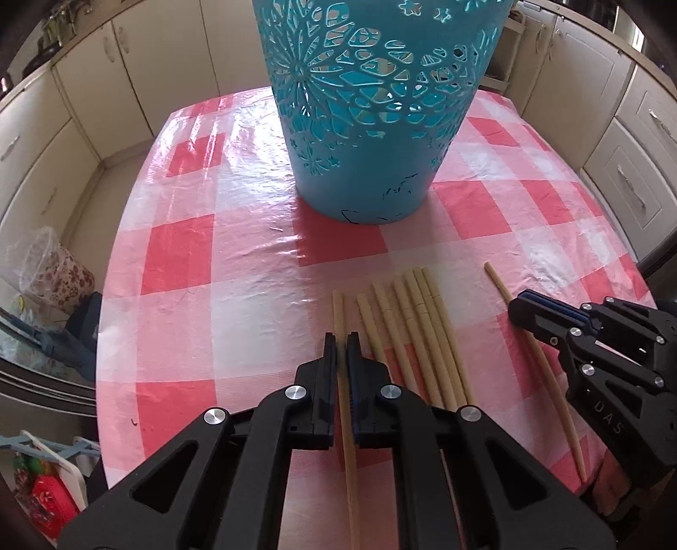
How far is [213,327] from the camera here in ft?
0.424

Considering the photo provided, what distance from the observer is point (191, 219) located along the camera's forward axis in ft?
0.535

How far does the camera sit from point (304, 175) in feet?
0.483

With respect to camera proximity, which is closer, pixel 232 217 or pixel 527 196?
pixel 232 217

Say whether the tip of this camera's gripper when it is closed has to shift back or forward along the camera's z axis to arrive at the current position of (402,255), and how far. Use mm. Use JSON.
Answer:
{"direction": "forward", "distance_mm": 24}

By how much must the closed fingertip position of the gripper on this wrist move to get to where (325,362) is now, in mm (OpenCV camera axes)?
(-4, -1, -34)

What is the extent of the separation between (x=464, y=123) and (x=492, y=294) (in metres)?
0.217

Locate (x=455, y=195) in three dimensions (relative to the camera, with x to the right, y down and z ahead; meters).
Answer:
(0.093, -0.062, 0.182)

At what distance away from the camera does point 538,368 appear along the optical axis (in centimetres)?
11.8

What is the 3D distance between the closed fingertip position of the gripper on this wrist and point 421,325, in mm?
47

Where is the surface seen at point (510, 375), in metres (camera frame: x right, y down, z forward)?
(0.101, 0.059, 0.118)

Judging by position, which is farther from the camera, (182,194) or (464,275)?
(182,194)

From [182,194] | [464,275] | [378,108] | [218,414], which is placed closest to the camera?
[218,414]

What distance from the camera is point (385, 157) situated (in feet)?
0.369

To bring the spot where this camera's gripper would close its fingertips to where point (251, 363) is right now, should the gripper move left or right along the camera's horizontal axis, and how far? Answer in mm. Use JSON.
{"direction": "left", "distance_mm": 43}

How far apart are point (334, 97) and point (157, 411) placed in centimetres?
17.5

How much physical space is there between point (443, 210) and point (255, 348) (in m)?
0.154

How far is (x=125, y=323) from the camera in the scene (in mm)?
123

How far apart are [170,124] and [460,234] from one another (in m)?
0.324

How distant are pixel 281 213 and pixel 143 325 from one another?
117 mm

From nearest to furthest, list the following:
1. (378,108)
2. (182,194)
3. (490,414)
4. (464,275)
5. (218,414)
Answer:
1. (218,414)
2. (378,108)
3. (490,414)
4. (464,275)
5. (182,194)

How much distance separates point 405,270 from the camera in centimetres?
15.0

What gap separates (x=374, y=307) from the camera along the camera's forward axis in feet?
0.456

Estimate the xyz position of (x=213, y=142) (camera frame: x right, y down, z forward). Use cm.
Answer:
(-11.8, -12.7, 20.6)

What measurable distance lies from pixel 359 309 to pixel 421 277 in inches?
1.65

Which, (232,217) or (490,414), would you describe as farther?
(232,217)

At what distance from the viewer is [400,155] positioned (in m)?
0.111
